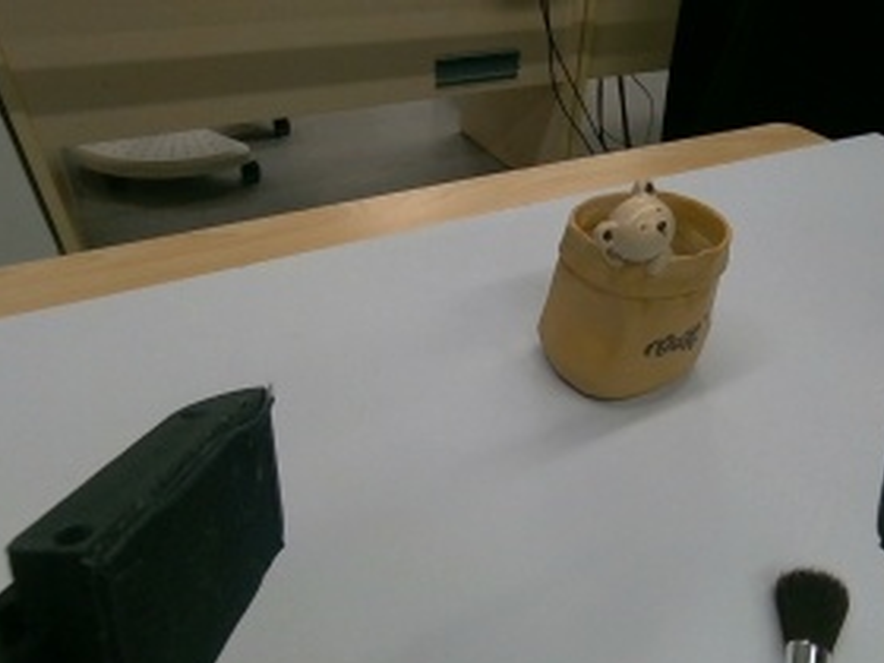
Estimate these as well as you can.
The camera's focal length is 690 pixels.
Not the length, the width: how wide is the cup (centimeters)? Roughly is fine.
That'd be about 8 centimetres.
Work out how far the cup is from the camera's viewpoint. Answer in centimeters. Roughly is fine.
The cup sits about 30 centimetres away.
